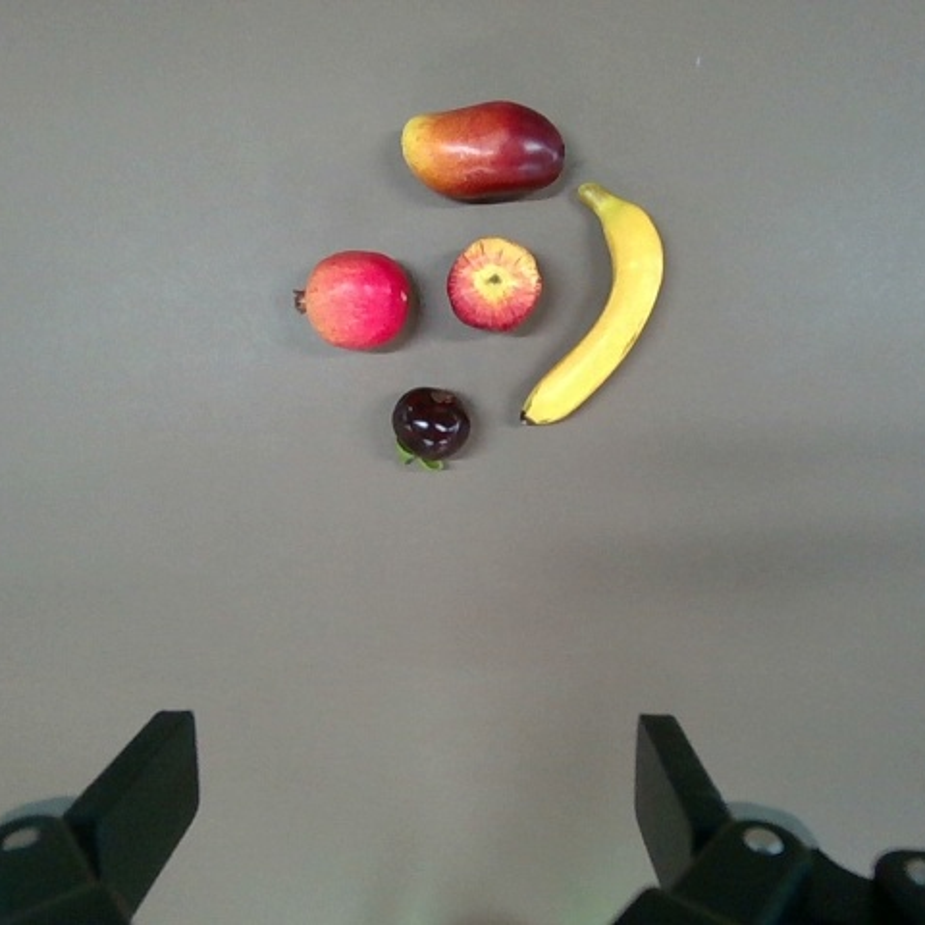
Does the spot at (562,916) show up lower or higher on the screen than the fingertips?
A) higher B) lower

B

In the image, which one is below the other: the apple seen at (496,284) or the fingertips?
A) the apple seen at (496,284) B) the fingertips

B

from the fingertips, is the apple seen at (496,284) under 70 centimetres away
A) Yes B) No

A

